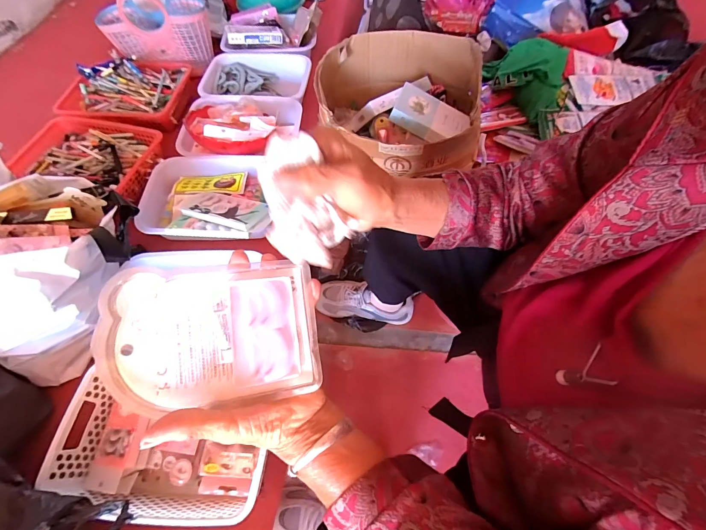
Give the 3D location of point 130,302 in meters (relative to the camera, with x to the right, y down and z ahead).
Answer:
(-0.159, 0.027, 0.228)

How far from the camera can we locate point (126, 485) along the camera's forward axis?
465mm

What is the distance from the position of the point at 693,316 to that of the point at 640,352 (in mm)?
34

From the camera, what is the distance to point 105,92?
90.1 centimetres

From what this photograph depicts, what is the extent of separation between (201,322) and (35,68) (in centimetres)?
160.6

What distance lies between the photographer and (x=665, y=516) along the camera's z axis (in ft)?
0.41

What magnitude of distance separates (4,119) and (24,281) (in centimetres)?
116.6

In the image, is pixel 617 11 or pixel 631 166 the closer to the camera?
pixel 631 166

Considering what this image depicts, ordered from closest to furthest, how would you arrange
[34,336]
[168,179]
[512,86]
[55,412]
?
[34,336] < [55,412] < [168,179] < [512,86]

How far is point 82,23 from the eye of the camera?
4.099ft

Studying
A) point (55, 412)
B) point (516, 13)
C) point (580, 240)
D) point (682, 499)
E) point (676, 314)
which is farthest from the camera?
point (516, 13)

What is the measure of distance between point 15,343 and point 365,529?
2.017ft

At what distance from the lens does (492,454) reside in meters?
0.29

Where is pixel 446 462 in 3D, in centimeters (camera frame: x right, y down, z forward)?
(19.0, 40.0, 64.7)

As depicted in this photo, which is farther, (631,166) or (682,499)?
(631,166)

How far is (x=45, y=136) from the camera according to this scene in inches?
32.53

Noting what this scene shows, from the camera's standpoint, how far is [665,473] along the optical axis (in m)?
0.13

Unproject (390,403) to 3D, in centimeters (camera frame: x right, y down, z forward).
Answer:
(8.5, 31.0, 71.8)

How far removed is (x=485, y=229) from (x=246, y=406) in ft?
0.95

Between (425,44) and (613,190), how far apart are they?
0.80m

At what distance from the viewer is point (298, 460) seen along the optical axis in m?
0.24

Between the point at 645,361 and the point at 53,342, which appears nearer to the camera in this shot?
the point at 645,361

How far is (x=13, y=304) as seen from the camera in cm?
46.6
